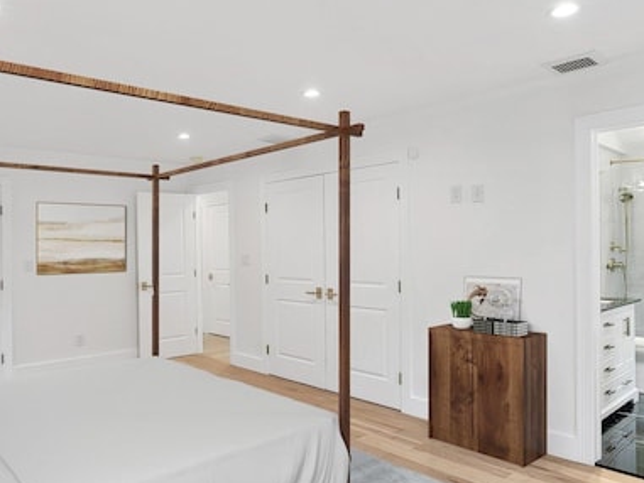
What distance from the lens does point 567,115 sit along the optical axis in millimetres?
3525

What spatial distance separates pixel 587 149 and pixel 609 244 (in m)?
3.11

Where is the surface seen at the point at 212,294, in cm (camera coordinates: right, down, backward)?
(-174, 83, -807)

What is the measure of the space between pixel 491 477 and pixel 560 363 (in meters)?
0.87

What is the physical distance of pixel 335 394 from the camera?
16.0 feet

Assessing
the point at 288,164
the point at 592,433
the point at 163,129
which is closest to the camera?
the point at 592,433

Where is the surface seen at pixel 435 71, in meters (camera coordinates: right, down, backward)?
(0.67, -1.04, -3.29)

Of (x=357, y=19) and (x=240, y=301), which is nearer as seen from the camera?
(x=357, y=19)

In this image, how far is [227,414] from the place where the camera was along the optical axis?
235 cm

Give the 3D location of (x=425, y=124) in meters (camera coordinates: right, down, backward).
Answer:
(0.78, -0.92, -4.22)

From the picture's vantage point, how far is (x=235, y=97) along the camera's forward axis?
365cm

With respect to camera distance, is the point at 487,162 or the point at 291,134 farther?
the point at 291,134

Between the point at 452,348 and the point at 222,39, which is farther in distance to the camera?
the point at 452,348

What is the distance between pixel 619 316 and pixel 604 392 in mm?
648

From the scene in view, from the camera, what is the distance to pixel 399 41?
2755 millimetres

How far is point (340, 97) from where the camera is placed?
3.77 m

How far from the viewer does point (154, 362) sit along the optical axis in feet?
10.8

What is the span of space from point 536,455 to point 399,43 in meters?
2.67

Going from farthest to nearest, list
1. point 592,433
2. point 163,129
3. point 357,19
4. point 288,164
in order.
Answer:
point 288,164
point 163,129
point 592,433
point 357,19

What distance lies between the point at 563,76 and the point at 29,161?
15.9 ft

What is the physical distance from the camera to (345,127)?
239 centimetres

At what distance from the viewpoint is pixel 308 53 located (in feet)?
9.38

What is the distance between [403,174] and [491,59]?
1.40 m
